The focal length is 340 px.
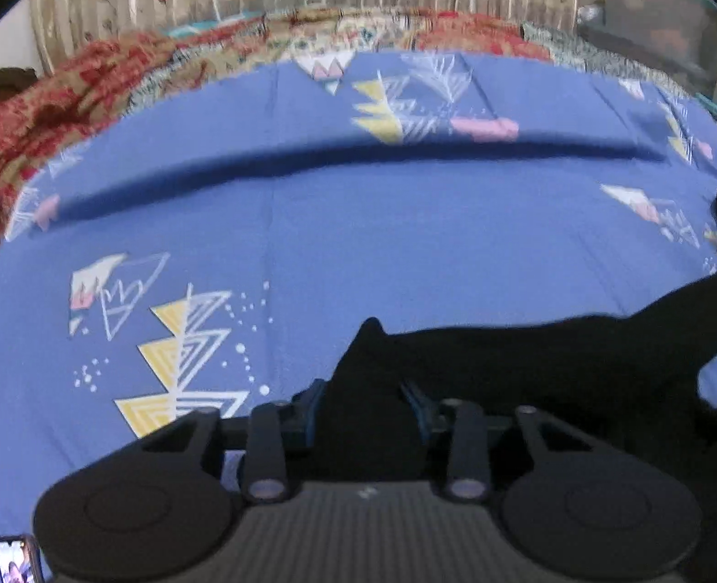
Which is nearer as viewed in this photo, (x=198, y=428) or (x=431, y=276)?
(x=198, y=428)

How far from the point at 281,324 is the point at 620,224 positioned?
12.29 inches

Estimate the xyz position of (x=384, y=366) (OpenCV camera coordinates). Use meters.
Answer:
(0.012, 0.035, 0.158)

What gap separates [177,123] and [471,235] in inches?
14.17

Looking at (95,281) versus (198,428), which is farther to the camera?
(95,281)

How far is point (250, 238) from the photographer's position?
0.25m

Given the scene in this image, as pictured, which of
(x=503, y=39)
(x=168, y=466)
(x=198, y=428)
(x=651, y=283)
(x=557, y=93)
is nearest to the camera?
(x=168, y=466)

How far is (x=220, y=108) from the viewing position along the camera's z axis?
338 millimetres

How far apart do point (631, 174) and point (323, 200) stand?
1.259 ft

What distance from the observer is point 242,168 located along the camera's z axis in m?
0.32

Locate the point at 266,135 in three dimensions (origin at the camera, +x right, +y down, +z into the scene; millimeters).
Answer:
(-95, -161, 317)

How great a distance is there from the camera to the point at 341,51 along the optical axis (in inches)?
14.12

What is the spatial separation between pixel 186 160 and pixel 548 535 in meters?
0.39

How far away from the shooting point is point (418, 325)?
188 millimetres

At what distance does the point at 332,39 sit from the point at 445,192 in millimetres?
300

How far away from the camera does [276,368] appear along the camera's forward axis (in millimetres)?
173

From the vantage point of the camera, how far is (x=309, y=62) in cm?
35.3

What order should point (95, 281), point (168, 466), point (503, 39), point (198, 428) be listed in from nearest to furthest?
point (168, 466) → point (198, 428) → point (95, 281) → point (503, 39)

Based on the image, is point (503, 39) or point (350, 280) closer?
point (350, 280)

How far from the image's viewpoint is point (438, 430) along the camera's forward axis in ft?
0.31

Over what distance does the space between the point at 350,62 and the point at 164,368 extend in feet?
1.26

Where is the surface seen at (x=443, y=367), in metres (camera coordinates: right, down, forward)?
(0.042, 0.037, 0.161)

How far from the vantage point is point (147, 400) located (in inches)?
6.21
